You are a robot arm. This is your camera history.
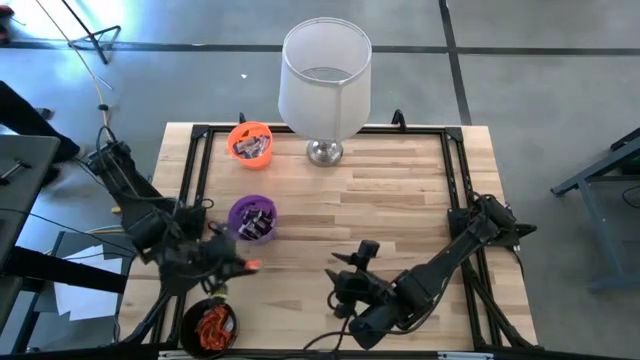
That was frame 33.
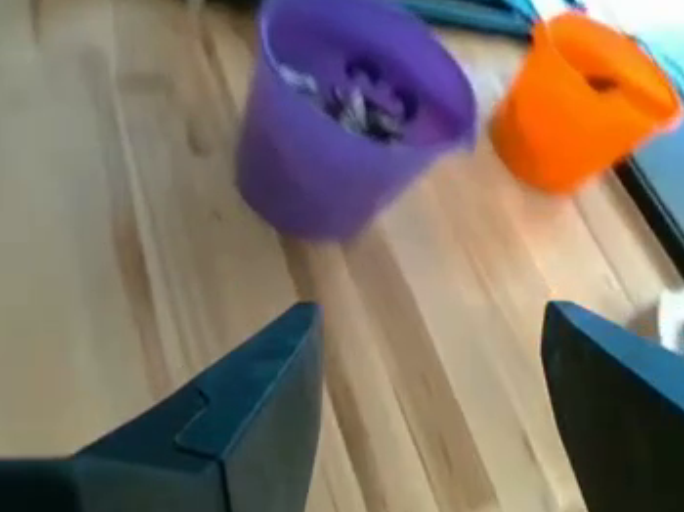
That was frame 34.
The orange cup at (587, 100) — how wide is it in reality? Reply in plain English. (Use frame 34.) Edge to edge, the orange cup at (587, 100) spans 17.4 cm.
